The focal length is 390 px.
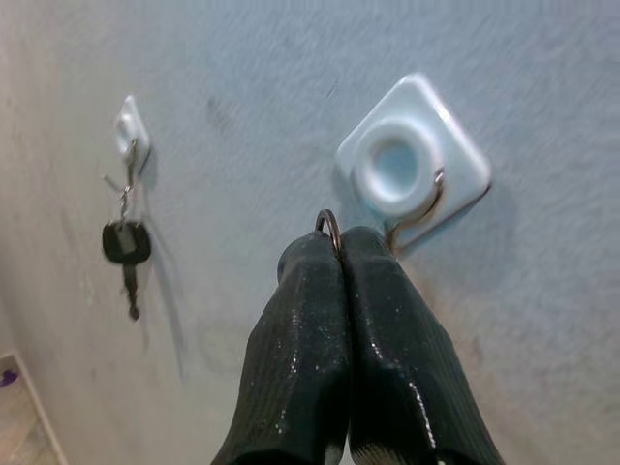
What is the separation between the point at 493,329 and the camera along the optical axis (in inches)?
4.63

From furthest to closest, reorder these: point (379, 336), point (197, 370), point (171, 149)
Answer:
point (197, 370)
point (171, 149)
point (379, 336)

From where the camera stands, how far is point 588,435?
0.341 ft

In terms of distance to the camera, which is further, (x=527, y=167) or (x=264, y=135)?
(x=264, y=135)

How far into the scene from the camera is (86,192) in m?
0.396

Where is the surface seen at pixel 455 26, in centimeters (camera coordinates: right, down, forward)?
(4.2, -5.5, 10.9)

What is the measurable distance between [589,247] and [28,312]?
1094 mm

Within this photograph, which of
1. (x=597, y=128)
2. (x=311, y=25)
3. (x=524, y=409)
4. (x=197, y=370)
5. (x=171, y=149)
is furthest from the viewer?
(x=197, y=370)

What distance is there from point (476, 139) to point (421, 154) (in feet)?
0.051

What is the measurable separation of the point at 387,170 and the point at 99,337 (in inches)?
19.09

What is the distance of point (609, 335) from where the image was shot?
9.6cm

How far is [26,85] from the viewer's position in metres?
0.494

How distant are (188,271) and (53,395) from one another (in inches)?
34.69

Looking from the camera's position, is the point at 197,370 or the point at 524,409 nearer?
the point at 524,409

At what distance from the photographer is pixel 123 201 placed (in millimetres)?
311

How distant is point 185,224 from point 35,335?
2.915 feet

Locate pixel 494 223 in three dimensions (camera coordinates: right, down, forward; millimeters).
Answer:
(54, 1, 111)

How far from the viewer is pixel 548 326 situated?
4.18 inches

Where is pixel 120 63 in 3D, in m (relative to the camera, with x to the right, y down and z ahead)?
(-0.135, -0.113, 0.277)

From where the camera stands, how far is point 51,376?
84.6cm

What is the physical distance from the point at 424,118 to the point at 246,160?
100 mm

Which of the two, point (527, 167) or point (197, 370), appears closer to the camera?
point (527, 167)

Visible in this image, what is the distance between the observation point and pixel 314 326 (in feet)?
0.201
